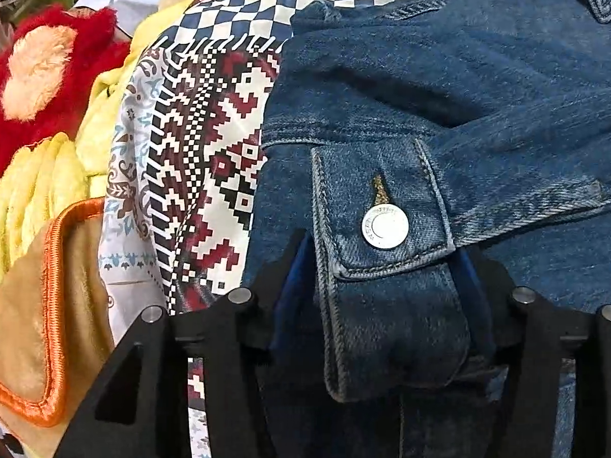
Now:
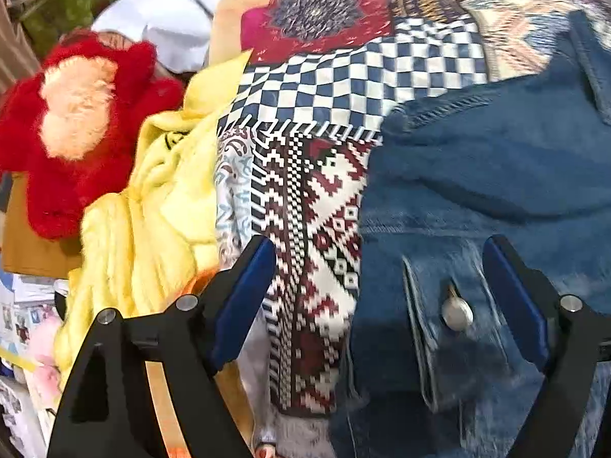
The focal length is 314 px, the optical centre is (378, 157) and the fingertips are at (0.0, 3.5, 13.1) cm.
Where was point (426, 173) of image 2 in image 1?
[345, 61]
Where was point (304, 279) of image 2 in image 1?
[194, 215]
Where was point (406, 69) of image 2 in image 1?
out of view
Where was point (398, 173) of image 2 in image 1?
[307, 62]
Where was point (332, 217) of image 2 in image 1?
[243, 142]
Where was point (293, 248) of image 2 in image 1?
[189, 178]
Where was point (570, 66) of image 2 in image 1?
out of view
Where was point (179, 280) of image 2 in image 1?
[61, 209]
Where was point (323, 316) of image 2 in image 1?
[218, 268]
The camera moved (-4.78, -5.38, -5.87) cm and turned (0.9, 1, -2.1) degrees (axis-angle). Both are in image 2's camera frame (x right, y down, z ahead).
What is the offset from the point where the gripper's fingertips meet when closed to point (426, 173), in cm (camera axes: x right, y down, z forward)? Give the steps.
Match in image 1: (345, 61)
Lens distortion: small
Corrected for the turn = (345, 61) rotated by (-0.9, -1, 2.1) degrees = (343, 65)
Shift in y = 65 − 173 = -108 px
Pixels from centre = 65 − 157 = -92 px
Depth = (focal length × move down − pixels from centre × move ahead) / shift = (314 × (-5.38) − (-92) × (-5.87)) / (-108) = (-1689.32 − 540.04) / (-108) = -2229.36 / (-108) = 20.6 cm
Right of the camera = (x − centre x) × depth / focal length = (426 − 378) × 20.6 / 314 = 3.1 cm
Down from the camera = (y − centre y) × depth / focal length = (173 − 157) × 20.6 / 314 = 1.0 cm
From the fingertips = (right, down, depth) − fingertips = (3.1, 1.0, 20.6) − (0.0, 3.5, 13.1) = (3.1, -2.5, 7.5) cm
Between the fingers? no
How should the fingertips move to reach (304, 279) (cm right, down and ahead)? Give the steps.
Match in image 1: (194, 215)
Lens distortion: too large to triangulate
Depth by eye ≈ 19.7 cm
Right of the camera ≈ -5.0 cm
Down from the camera ≈ 8.3 cm
From the fingertips = (right, down, depth) − fingertips = (-5.0, 8.3, 19.7) − (0.0, 3.5, 13.1) = (-5.0, 4.8, 6.6) cm
Between the fingers? no
